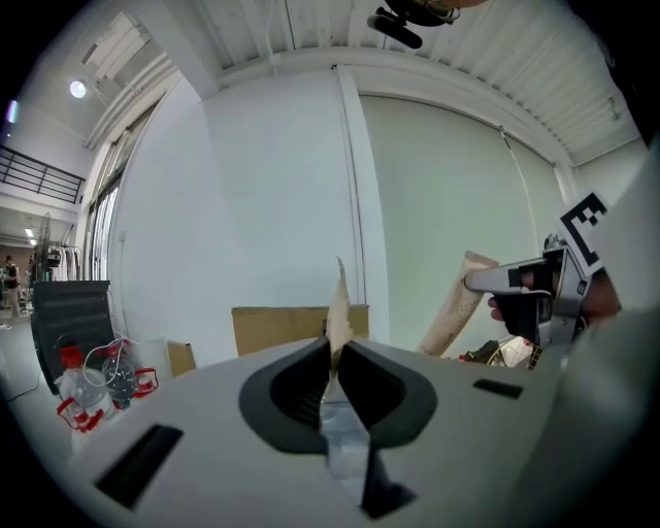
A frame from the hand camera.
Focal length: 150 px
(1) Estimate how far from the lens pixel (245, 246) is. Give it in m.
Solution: Maybe 0.670 m.
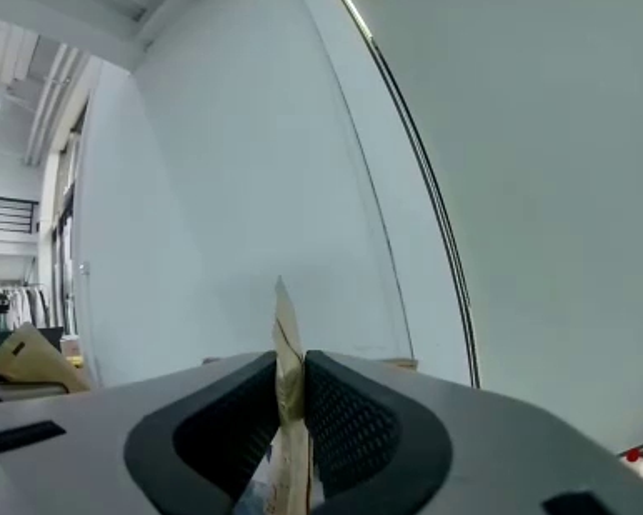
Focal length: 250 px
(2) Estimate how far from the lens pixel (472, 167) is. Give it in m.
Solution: Maybe 0.548 m.
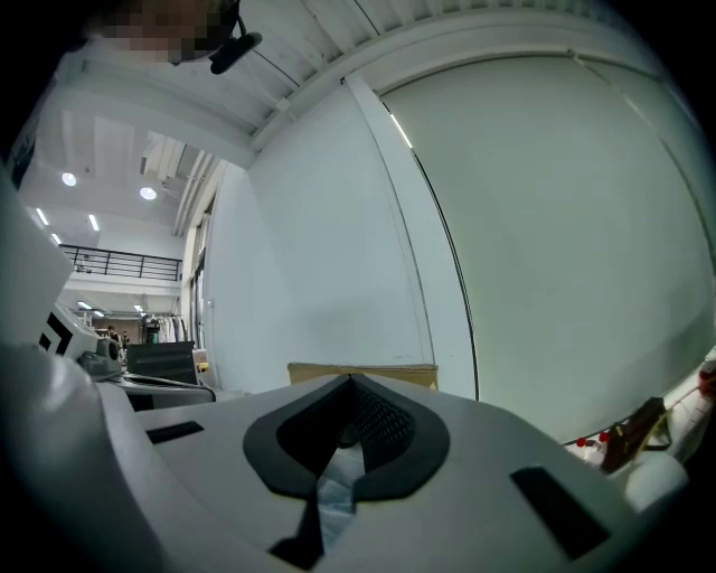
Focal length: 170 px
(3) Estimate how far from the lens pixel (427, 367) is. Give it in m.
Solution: Maybe 0.382 m.
